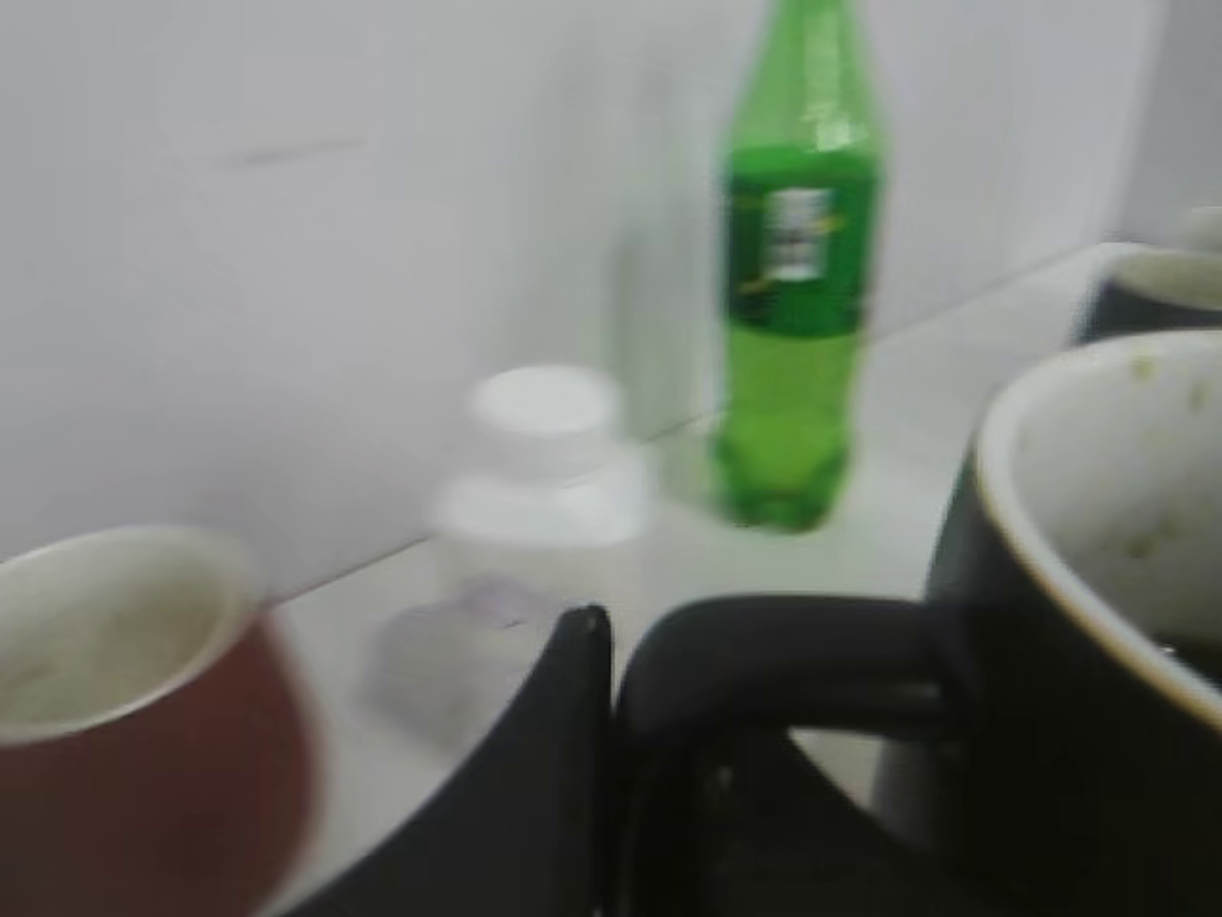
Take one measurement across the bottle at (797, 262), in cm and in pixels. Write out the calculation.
Physical size ≈ 5.3 cm
Endpoints: (727, 255), (868, 270)
Apparent size = sqrt((868 - 727)^2 + (270 - 255)^2) = 142 px
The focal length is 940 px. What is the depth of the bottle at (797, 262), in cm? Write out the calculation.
Depth = focal length * physical size / apparent size = 940 * 5.3 / 142 = 35.1 cm
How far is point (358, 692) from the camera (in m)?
0.324
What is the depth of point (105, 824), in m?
0.212
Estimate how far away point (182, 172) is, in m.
0.289
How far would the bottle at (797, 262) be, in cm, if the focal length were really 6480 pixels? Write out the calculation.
Depth = focal length * physical size / apparent size = 6480 * 5.3 / 142 = 241.9 cm
